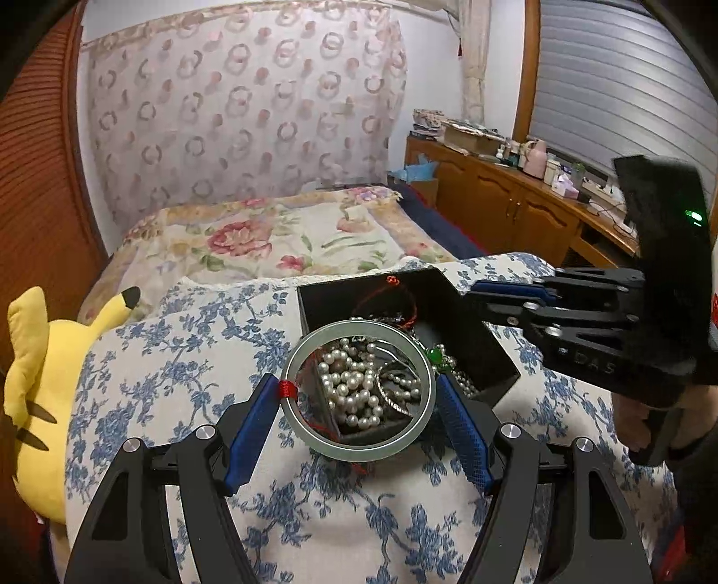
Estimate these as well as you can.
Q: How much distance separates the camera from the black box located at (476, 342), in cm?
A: 20.4 centimeters
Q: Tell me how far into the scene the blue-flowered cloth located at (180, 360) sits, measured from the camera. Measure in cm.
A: 21.6 centimeters
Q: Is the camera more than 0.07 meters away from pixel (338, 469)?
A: yes
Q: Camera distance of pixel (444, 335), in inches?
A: 9.8 inches
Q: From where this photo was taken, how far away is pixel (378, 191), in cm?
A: 133.5 centimeters
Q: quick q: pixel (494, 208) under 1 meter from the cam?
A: no
